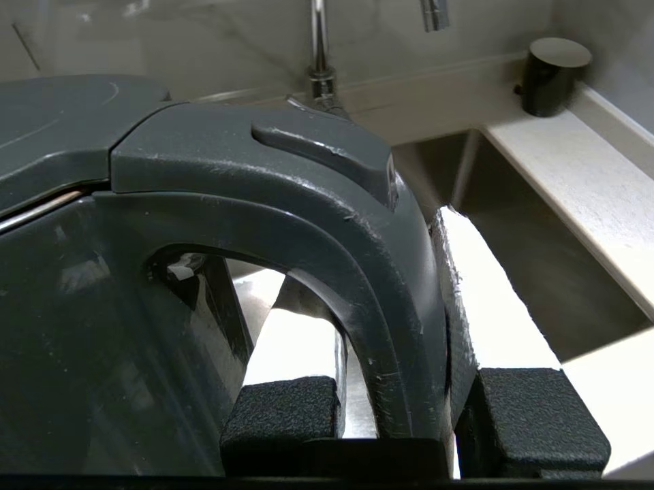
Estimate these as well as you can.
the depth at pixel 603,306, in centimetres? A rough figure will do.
approx. 54cm
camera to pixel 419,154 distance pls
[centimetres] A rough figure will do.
approx. 70cm
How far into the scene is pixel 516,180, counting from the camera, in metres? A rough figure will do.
approx. 0.65m
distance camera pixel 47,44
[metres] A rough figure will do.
approx. 0.52m
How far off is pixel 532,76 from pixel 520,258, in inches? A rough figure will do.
approx. 11in
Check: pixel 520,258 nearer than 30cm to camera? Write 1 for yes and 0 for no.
0
